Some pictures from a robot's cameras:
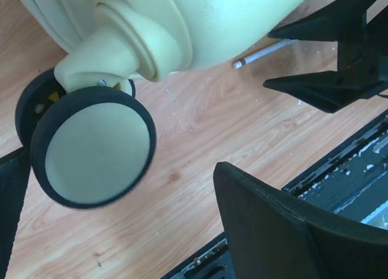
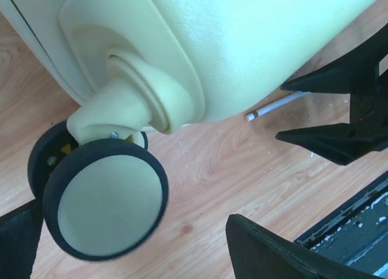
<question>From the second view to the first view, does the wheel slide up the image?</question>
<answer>yes</answer>
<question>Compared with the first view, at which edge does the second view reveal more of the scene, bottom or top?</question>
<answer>top</answer>
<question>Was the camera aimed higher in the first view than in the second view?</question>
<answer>no</answer>
